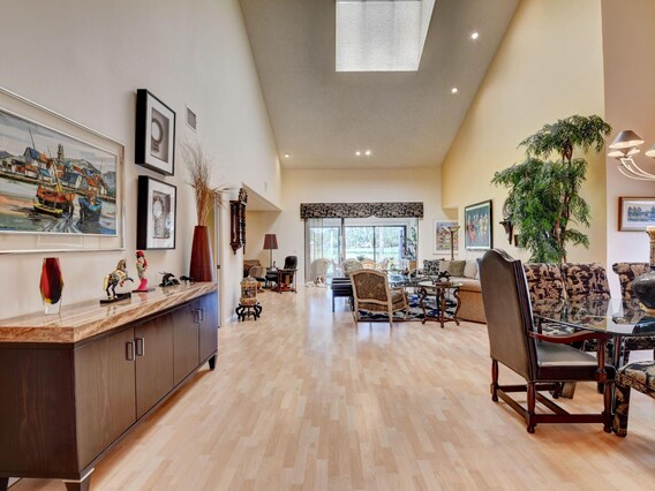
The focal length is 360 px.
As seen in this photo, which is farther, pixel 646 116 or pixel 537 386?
pixel 646 116

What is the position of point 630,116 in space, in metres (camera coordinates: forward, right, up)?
(4.34, 3.68, 1.56)

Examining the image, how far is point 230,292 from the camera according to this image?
5926mm

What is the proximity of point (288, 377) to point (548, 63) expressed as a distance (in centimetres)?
581

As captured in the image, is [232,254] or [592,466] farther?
[232,254]

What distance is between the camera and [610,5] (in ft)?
14.2

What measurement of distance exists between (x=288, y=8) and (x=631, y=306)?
653 cm

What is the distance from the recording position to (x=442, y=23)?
6375mm

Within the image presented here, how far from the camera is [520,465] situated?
6.53 feet

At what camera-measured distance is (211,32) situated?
4938 mm

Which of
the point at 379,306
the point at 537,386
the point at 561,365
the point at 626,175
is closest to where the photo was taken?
the point at 561,365

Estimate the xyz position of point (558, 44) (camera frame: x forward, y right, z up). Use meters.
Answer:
(5.15, 3.33, 2.90)

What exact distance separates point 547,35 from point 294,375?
238 inches

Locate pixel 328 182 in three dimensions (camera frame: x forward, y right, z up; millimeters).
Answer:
(10766, 18, 1880)

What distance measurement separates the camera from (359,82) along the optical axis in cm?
761

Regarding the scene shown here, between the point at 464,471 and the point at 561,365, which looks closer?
the point at 464,471

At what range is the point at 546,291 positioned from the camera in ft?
11.4

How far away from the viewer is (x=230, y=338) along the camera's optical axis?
4.82 metres

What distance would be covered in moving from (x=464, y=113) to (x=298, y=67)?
4.06m

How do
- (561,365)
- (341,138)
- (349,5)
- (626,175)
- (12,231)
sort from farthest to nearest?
(341,138) → (349,5) → (626,175) → (561,365) → (12,231)

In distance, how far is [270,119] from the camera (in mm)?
8748

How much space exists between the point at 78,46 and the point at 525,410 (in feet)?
12.4

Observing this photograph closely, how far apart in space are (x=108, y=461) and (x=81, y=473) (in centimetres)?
46
